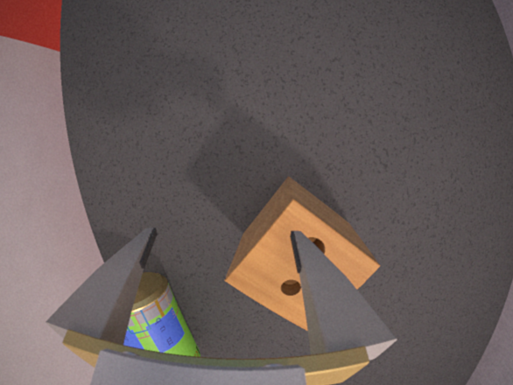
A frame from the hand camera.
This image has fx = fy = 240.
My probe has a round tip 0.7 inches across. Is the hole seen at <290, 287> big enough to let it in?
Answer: no
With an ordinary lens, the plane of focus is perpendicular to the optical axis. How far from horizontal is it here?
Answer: 14 degrees
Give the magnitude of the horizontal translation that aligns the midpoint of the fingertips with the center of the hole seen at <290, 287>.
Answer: 2.2 inches
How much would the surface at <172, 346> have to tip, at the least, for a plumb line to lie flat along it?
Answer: 29 degrees
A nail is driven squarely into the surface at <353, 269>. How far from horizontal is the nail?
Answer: 90 degrees
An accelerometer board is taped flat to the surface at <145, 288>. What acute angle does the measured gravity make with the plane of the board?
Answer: 0 degrees
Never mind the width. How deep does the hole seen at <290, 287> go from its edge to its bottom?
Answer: 0.5 inches
